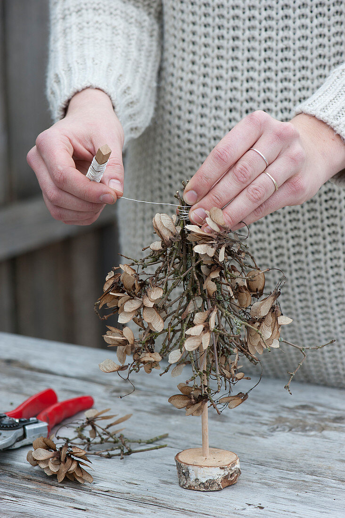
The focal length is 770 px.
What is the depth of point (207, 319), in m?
0.55
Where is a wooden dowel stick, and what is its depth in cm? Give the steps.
Pixel: (205, 408)
Opposite edges: (201, 345), (206, 456)
Apparent span = sqrt((206 - 201)**2 + (456 - 345)**2) = 111 px
Physical span ~ 8.5 cm
Depth = focal length * physical span / apparent span = 770 * 8.5 / 111 = 59.0 cm
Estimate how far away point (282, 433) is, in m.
0.68
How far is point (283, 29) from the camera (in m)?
0.76
